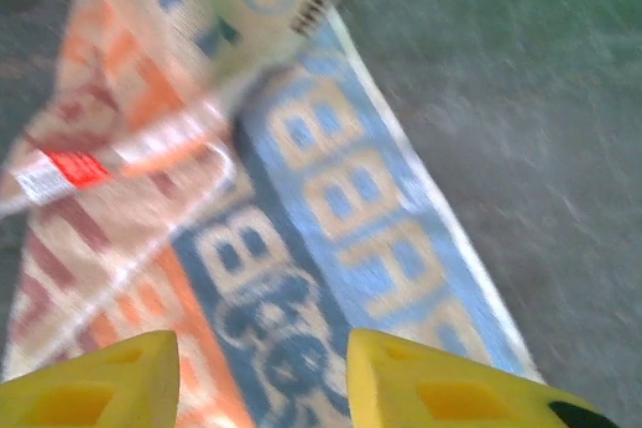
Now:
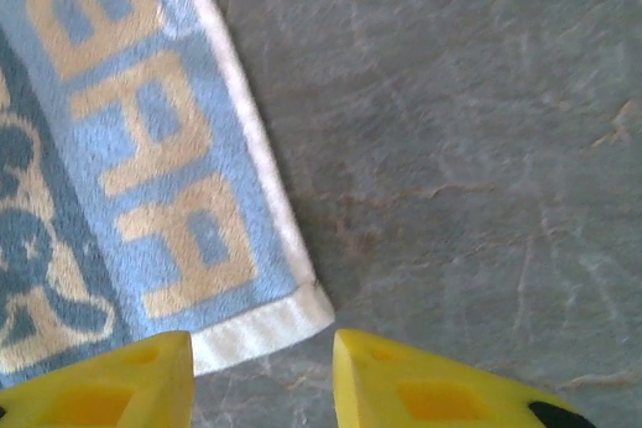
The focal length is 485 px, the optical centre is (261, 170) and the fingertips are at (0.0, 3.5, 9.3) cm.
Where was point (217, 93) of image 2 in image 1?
[448, 245]
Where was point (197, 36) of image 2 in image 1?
[429, 209]
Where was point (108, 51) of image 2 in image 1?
[366, 221]
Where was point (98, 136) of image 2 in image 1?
[362, 278]
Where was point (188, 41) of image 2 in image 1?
[423, 213]
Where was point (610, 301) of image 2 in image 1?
out of view
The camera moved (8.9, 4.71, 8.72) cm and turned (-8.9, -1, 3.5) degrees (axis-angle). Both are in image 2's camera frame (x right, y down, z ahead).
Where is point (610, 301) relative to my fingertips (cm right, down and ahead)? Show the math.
Match in image 1: out of view, so can't triangulate
Estimated depth ≈ 12.5 cm
Right of the camera = (x − centre x) × depth ÷ focal length = (610 − 261) × 12.5 ÷ 485 = 9.0 cm
Down from the camera = (y − centre y) × depth ÷ focal length = (301 − 170) × 12.5 ÷ 485 = 3.4 cm
From the fingertips = (right, down, depth) − fingertips = (9.0, 3.4, 12.5) − (0.0, 3.5, 9.3) = (9.0, -0.1, 3.2) cm
Is that point where the fingertips would close? no
